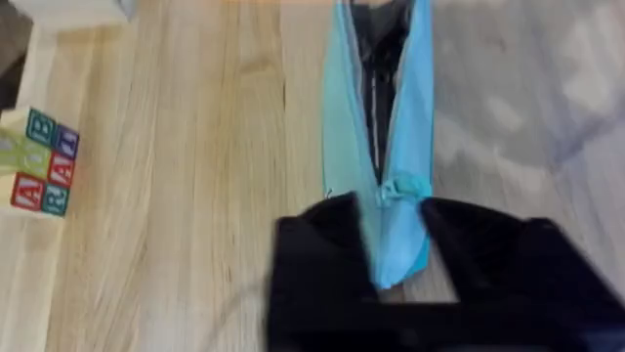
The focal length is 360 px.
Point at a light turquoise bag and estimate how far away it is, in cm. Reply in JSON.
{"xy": [392, 196], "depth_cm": 22.4}
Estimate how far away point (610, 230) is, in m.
0.270
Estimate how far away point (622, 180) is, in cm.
27.9
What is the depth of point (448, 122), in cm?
31.9
